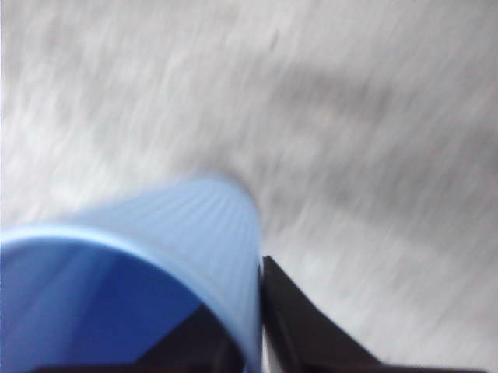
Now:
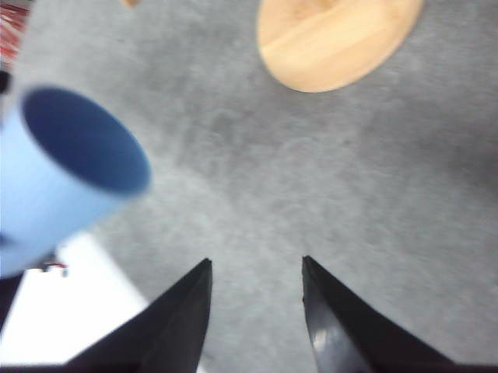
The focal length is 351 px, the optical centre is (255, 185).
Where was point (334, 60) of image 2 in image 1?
out of view
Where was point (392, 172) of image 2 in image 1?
[362, 80]
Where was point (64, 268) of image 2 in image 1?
out of view
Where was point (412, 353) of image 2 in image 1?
on the gripper
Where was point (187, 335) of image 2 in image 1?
on the gripper
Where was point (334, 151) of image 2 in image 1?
[259, 54]
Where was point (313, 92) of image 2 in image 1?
out of view
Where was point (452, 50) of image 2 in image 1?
out of view
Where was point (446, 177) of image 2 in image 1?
[456, 78]
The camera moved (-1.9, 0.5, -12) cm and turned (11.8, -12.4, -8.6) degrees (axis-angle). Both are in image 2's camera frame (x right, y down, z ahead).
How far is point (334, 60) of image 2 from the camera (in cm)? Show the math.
Match in image 1: out of view, so can't triangulate
Depth by eye ≈ 29.0 cm
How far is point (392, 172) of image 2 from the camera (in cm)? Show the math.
Match in image 1: (362, 80)
Lens distortion: small
Corrected for the turn = (362, 80) rotated by (-11.8, 12.4, 8.6) degrees = (457, 173)
Parallax in x = 457 − 392 = 65 px
Pixels from centre = 457 − 255 = 202 px
Depth = (focal length × move right − pixels from centre × move ahead) ÷ parallax = (351 × (-1.9) − 202 × (-12)) ÷ 65 = (-666.9 − (-2424)) ÷ 65 = 1757.1 ÷ 65 = 27.0 cm
